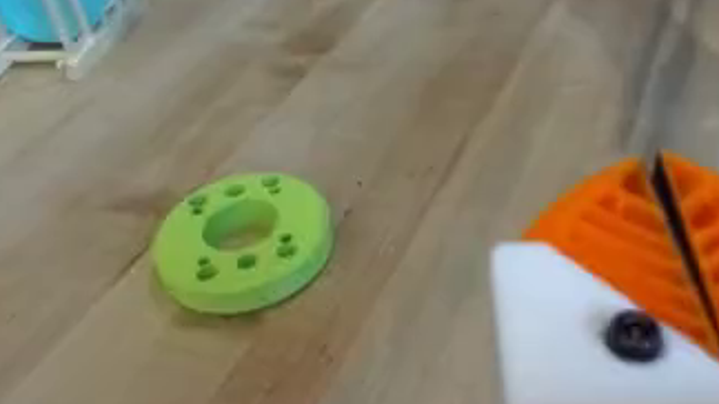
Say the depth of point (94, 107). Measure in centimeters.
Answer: 57.6
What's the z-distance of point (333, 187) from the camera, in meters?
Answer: 0.468
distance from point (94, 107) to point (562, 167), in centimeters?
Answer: 32.4
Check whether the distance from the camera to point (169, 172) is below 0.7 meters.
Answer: Yes.
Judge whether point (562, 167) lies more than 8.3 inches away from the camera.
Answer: Yes.
